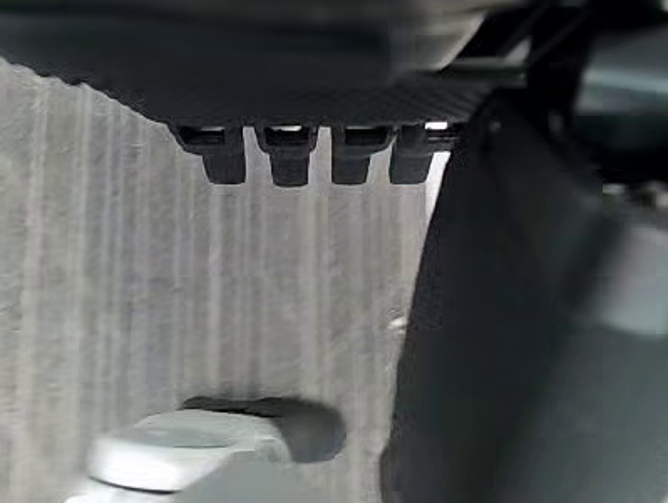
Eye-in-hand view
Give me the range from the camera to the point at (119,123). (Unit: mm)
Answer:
591 mm
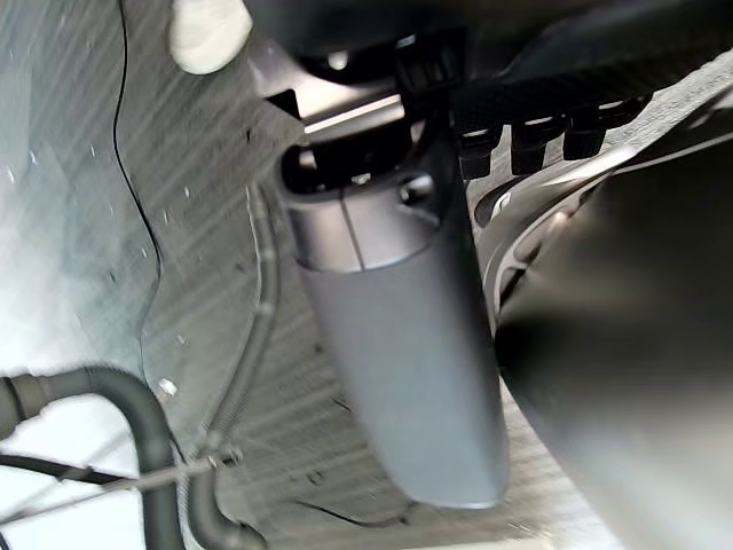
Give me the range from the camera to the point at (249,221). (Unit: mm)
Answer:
799 mm
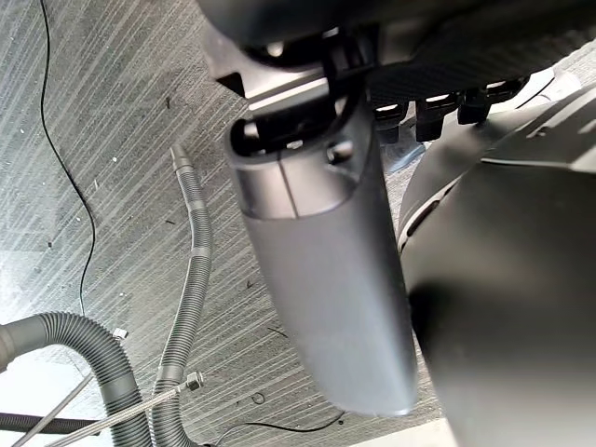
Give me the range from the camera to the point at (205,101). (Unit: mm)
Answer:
690 mm
